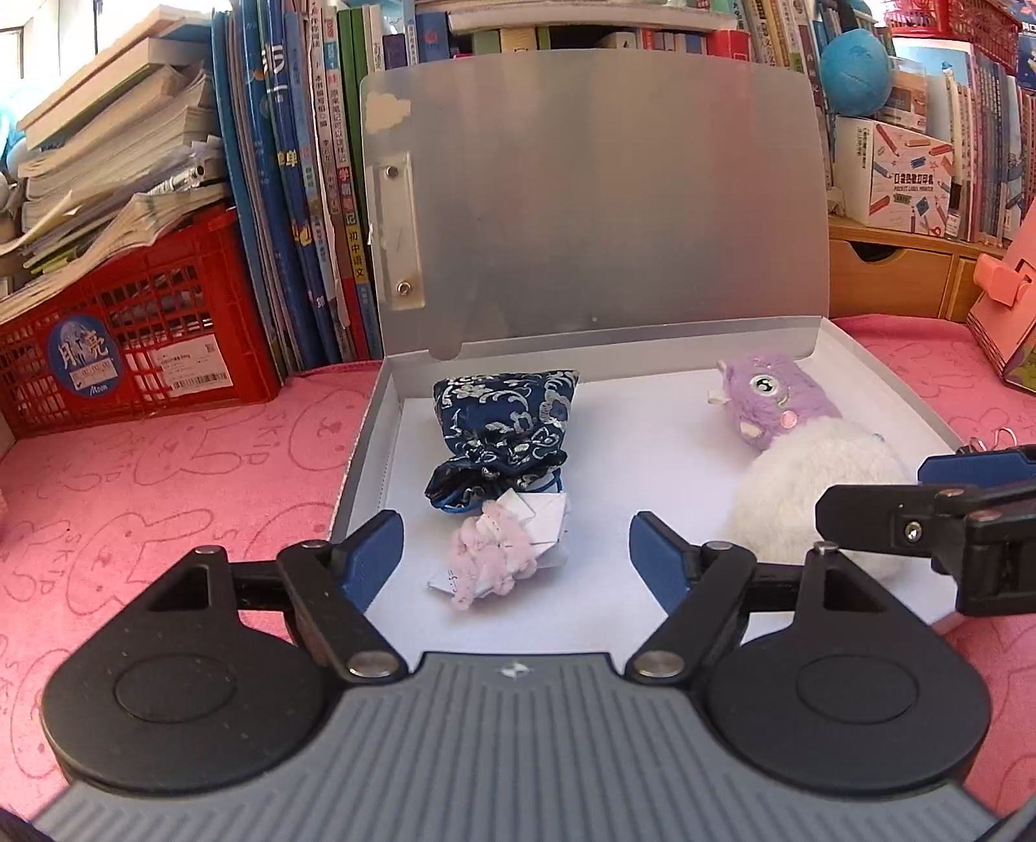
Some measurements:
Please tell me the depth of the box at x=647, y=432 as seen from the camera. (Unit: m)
Roughly 0.250 metres.
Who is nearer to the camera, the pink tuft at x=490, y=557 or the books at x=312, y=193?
The pink tuft is in front.
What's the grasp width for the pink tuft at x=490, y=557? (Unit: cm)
3.5 centimetres
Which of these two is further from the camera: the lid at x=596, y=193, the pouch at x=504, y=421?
Looks like the lid.
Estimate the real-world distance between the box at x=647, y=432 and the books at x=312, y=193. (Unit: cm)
Roughly 25.1 centimetres in a straight line.
